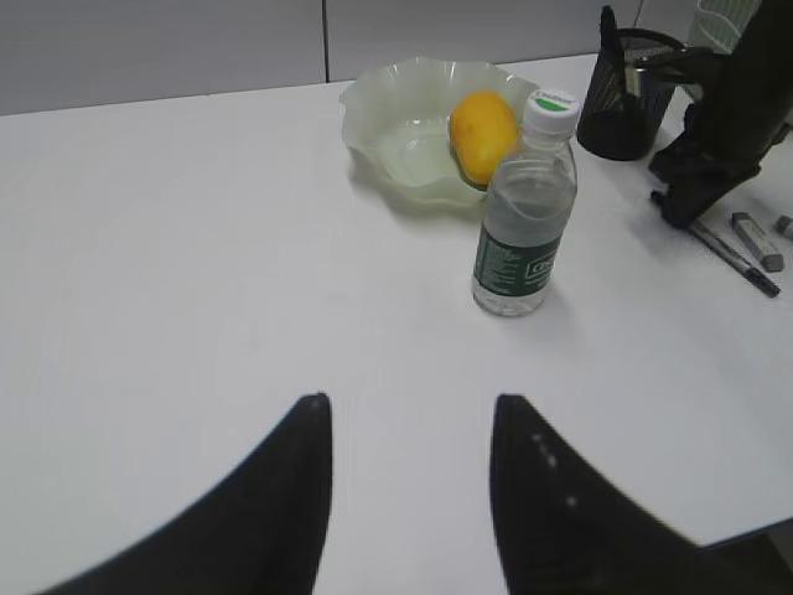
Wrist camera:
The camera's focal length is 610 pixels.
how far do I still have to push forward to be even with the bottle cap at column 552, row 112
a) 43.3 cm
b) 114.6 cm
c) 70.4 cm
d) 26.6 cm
d
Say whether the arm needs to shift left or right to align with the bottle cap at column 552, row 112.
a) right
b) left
a
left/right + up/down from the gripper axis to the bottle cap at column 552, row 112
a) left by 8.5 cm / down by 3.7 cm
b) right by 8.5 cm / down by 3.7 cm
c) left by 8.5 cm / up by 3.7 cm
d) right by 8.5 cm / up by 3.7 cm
d
